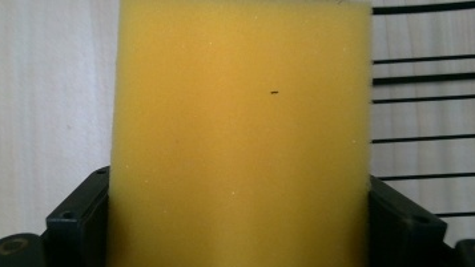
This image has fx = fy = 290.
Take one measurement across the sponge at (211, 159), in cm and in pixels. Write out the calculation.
Real size ≈ 6.2 cm
Edge pixels: (112, 158), (368, 161)
Apparent size = √((368 - 112)² + (161 - 158)²) = 256 px
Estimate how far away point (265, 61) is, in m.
0.064
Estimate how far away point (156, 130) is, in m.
0.064
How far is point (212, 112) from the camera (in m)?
0.063
